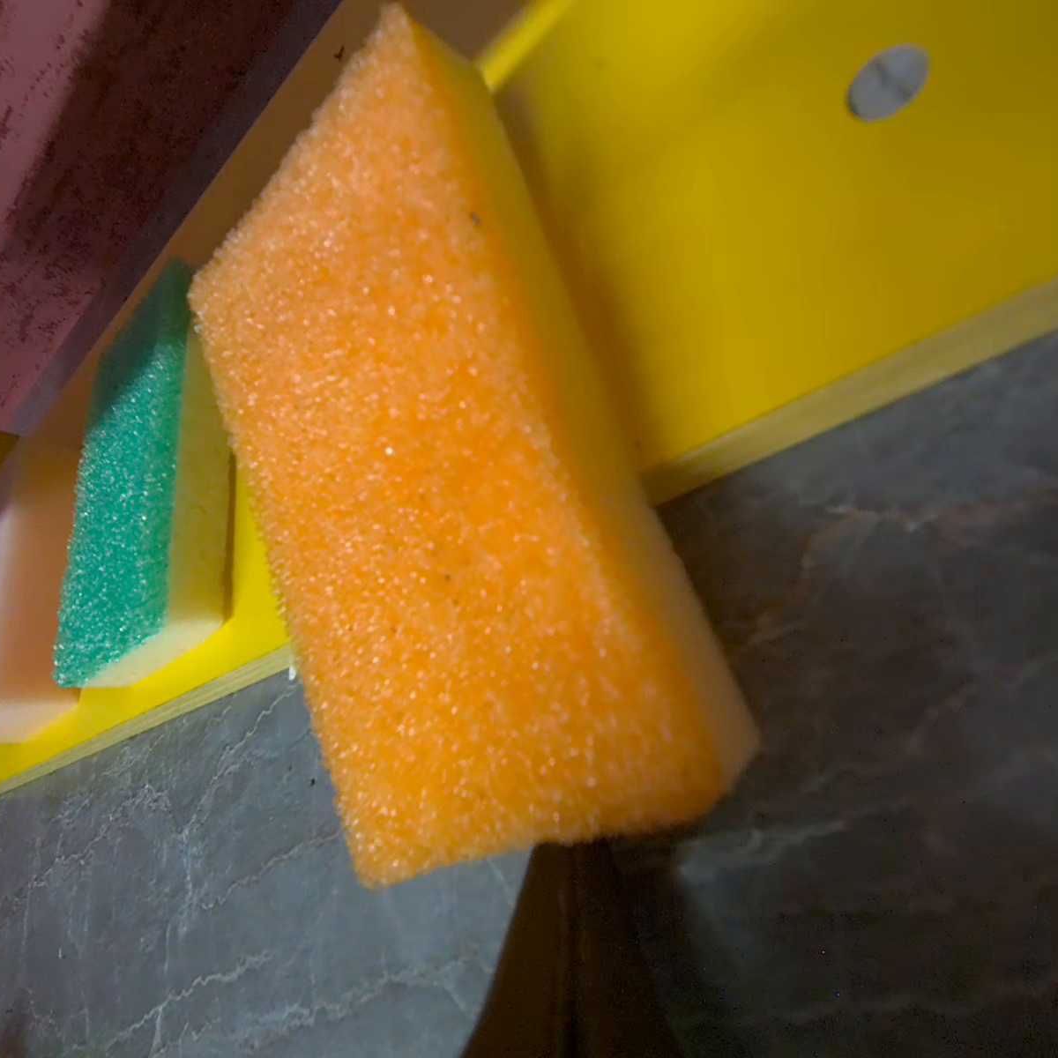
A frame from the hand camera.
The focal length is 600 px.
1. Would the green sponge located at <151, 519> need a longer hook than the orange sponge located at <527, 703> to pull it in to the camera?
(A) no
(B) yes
B
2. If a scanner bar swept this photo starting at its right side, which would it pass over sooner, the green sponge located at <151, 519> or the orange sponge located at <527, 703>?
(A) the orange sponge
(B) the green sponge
A
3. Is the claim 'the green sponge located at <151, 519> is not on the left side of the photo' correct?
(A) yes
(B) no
B
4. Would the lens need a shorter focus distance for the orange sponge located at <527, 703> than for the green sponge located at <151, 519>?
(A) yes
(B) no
A
